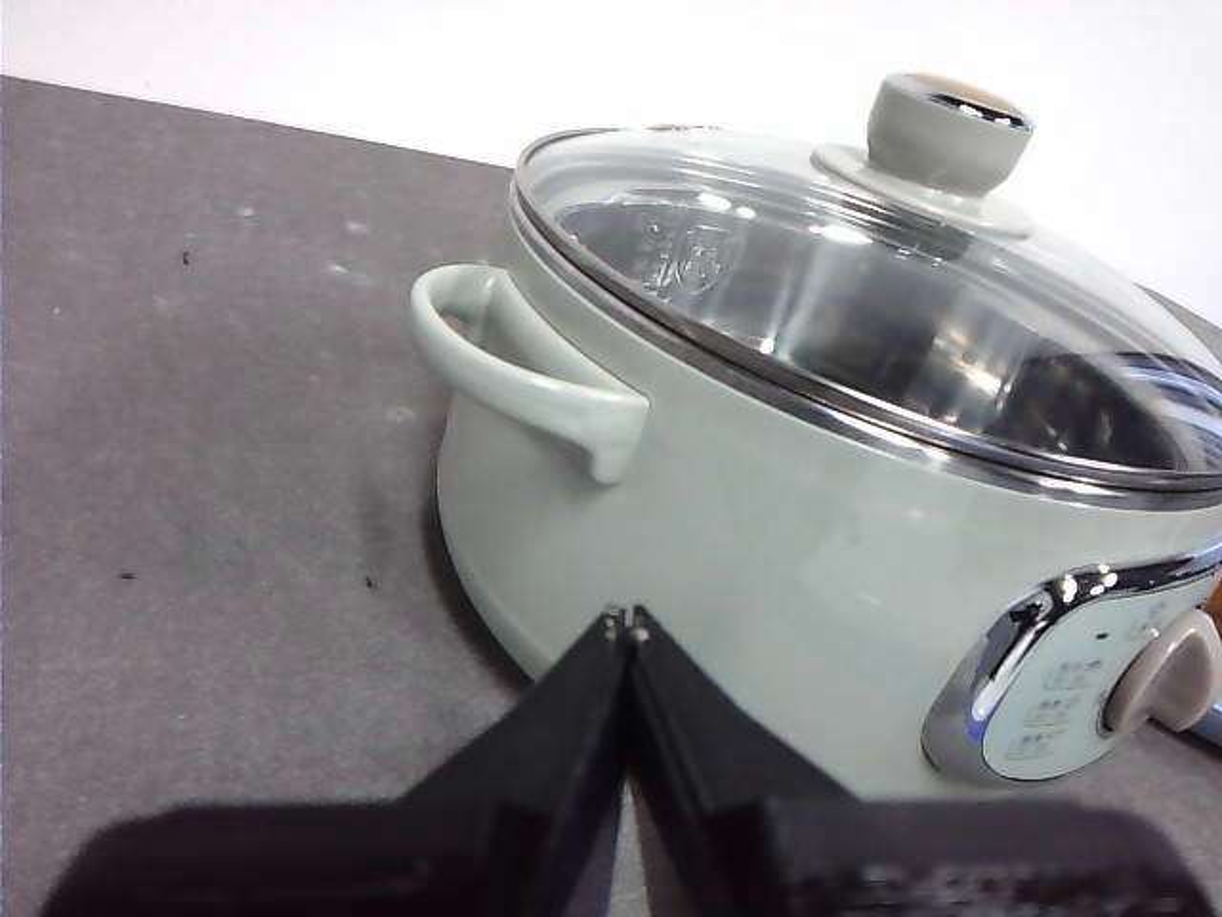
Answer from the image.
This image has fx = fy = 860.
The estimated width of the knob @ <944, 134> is 2.9 cm.
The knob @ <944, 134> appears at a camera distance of 24.2 cm.
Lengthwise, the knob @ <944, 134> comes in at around 4.3 cm.
